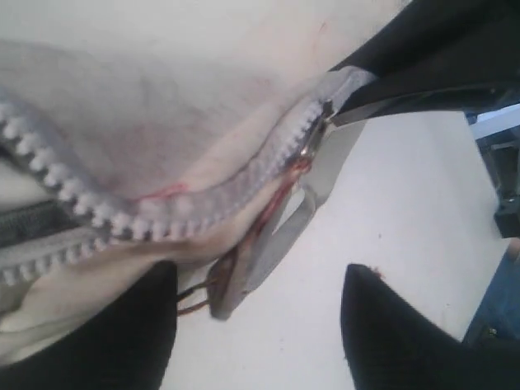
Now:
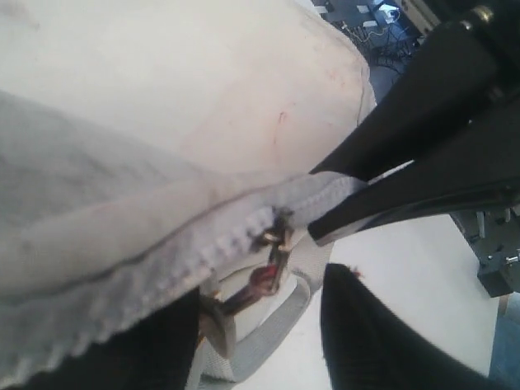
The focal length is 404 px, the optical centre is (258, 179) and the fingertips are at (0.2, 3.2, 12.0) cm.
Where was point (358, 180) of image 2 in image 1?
[371, 74]
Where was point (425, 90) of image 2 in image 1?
out of view
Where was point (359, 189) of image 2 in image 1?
[372, 80]
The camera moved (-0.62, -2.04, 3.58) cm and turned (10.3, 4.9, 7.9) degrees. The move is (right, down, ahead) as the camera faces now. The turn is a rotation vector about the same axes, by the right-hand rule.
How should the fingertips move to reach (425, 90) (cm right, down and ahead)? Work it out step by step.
Same point in image 1: out of view, so can't triangulate
Depth by eye ~ 13.7 cm
Right of the camera = (x - centre x) * depth / focal length = (425 - 258) * 13.7 / 404 = 5.7 cm
Down from the camera = (y - centre y) * depth / focal length = (90 - 179) * 13.7 / 404 = -3.0 cm
Offset = (right, down, depth) - fingertips = (5.7, -3.0, 13.7) - (0.2, 3.2, 12.0) = (5.5, -6.2, 1.7) cm
Between the fingers? no
